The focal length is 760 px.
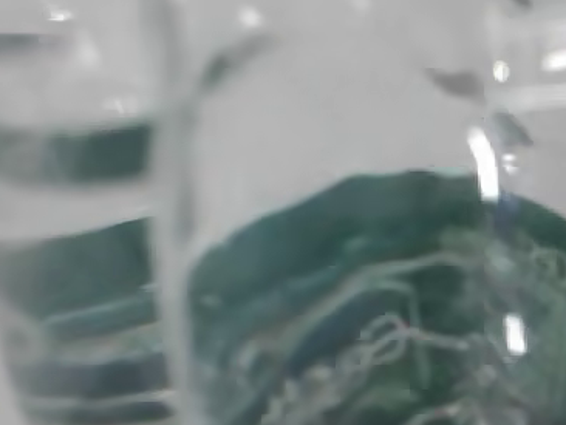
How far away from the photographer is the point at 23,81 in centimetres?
31.5

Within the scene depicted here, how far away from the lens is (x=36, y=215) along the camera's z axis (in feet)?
1.032

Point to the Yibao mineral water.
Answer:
[350,333]

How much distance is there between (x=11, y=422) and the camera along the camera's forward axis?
358 mm

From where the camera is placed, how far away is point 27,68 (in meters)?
0.315

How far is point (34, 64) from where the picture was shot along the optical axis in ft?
1.034
